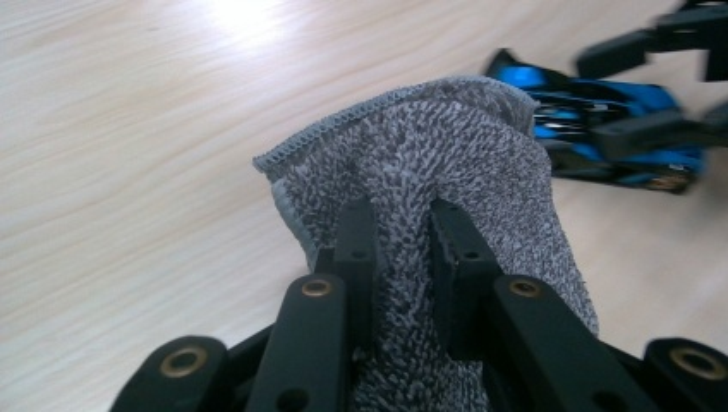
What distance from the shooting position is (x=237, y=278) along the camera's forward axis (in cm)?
18.2

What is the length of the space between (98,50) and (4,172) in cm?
9.2

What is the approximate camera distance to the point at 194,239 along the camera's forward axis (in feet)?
0.616

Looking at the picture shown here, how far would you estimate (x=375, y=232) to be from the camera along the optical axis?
89 millimetres

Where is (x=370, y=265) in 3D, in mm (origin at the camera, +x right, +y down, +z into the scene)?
(1, 12, 75)

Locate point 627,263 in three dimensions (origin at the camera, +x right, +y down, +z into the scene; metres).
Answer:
(0.151, 0.033, 0.212)

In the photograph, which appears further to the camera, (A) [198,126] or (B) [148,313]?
(A) [198,126]

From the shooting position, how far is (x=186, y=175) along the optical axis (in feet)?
0.663

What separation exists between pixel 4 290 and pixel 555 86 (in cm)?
30.5

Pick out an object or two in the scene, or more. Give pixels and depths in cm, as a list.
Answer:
- cloth (430, 146): 10.6 cm

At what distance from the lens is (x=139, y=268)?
178 millimetres

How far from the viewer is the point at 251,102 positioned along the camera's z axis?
0.228m

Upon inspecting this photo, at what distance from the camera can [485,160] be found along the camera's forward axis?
0.111 metres

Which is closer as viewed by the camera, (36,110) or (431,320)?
(431,320)

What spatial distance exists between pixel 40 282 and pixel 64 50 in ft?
0.487

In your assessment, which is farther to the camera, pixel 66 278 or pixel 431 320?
pixel 66 278

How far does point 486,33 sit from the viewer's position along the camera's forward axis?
0.925 ft

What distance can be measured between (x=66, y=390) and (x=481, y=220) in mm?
180
